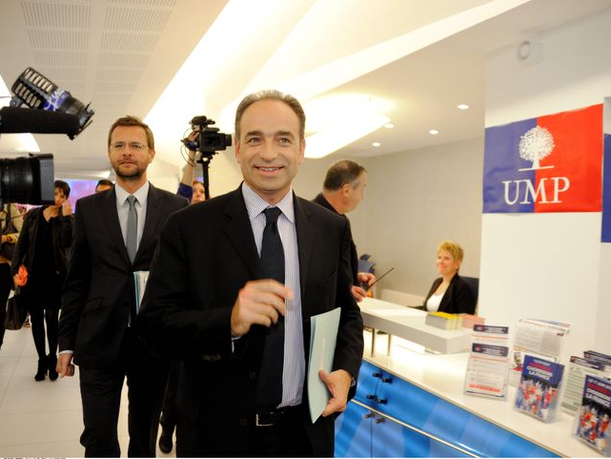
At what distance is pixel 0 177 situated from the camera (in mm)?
1334

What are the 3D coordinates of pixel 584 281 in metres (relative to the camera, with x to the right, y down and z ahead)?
(1.66, 0.31, 3.09)

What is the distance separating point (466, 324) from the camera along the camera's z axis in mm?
2821

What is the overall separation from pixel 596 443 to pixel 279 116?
5.20 ft

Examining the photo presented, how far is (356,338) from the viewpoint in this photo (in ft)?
5.14

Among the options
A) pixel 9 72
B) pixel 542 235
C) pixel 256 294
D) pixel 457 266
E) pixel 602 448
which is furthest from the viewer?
pixel 9 72

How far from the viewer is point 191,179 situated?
3.43 m

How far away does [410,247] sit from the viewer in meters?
9.80

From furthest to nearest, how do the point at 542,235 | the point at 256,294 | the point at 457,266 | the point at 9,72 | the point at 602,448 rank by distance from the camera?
the point at 9,72, the point at 457,266, the point at 542,235, the point at 602,448, the point at 256,294

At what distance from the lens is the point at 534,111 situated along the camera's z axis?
11.3 feet

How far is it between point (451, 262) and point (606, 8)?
99.3 inches

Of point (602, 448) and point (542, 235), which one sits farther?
point (542, 235)

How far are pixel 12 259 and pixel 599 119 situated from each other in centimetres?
471

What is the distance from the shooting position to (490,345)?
2.36 meters

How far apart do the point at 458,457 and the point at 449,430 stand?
114 millimetres

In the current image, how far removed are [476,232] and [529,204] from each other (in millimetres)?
5050

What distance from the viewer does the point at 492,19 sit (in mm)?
3434

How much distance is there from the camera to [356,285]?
2660mm

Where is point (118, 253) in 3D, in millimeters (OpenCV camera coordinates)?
(-843, 108, 2384)

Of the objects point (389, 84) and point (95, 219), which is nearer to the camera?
point (95, 219)

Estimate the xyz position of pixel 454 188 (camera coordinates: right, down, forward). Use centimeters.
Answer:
(251, -69, 881)

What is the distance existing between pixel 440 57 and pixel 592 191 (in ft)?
6.29
